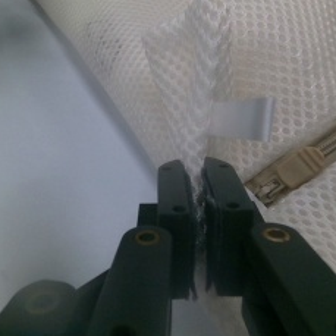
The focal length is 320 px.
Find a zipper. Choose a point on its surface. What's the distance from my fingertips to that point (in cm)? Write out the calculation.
Where the fingertips would meet: at (190, 185), depth: about 11.2 cm
Zipper: at (295, 171), depth: about 12.7 cm
Ahead = object depth - fingertip depth = 12.7 - 11.2 = 1.5 cm
Right of the fingertips: about 4.3 cm
Down from the fingertips: about -0.5 cm
Total distance = sqrt(ahead^2 + right^2 + down^2) = sqrt(1.5^2 + 4.3^2 + (-0.5)^2) = 4.6 cm
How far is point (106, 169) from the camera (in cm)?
15.9
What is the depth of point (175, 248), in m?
0.078
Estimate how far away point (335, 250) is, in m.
0.112
